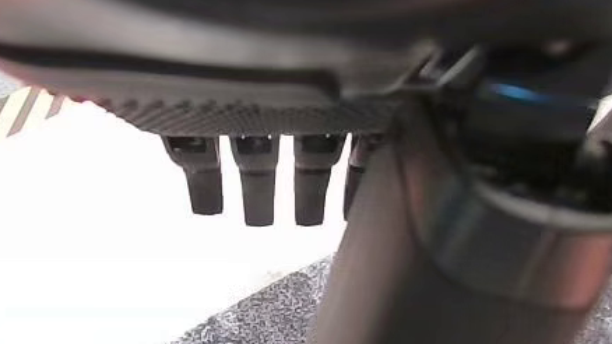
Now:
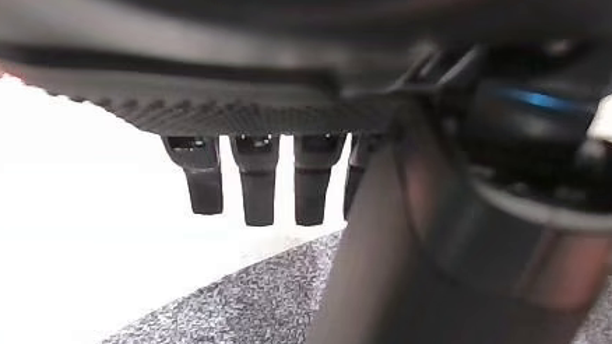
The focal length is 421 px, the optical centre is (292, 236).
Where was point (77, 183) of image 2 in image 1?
[60, 242]
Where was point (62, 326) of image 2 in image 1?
out of view
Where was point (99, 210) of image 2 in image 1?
[84, 265]
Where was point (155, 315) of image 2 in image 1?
out of view
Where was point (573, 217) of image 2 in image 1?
on the gripper
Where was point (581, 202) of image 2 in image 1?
on the gripper
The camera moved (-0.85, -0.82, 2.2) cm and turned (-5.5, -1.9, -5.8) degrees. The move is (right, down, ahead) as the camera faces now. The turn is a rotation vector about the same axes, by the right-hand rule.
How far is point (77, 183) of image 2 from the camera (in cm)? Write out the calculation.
In image 1: (60, 242)
Lens distortion: small
With the camera's turn undone = (60, 242) rotated by (5.5, 1.9, 5.8) degrees = (79, 179)
Parallax in y = 179 − 183 = -4 px, too small to triangulate
Depth ≈ 52.7 cm
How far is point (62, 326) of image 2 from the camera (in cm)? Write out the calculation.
In image 1: out of view, so can't triangulate
Depth ≈ 47.1 cm
